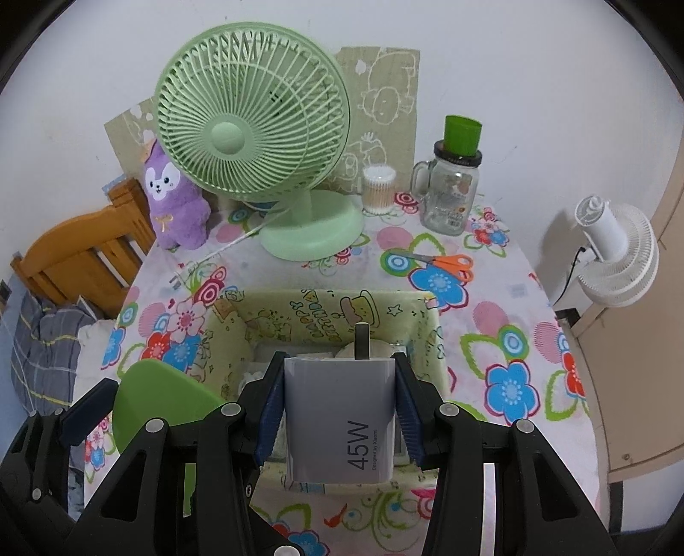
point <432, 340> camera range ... 0.192 m.
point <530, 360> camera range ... 0.258 m.
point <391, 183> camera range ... 0.395 m.
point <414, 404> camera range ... 0.081 m.
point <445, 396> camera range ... 0.162 m.
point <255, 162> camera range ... 0.222 m.
